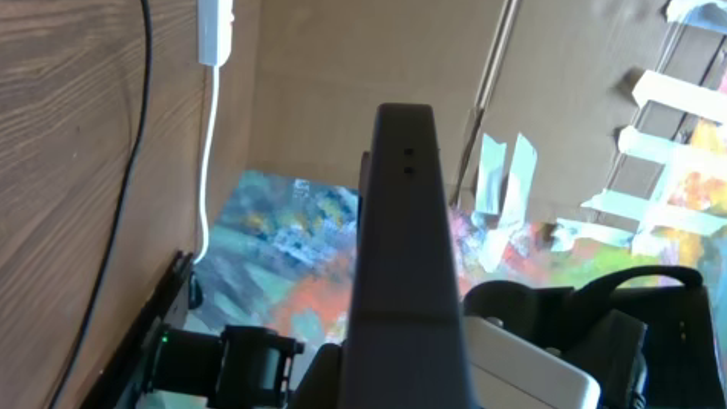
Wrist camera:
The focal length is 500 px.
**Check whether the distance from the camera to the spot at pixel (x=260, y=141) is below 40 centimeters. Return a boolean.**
False

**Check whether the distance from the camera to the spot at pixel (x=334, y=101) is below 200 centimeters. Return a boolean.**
True

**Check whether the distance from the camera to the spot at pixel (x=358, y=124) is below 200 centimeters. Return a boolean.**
True

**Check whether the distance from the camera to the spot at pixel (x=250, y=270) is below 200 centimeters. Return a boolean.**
True

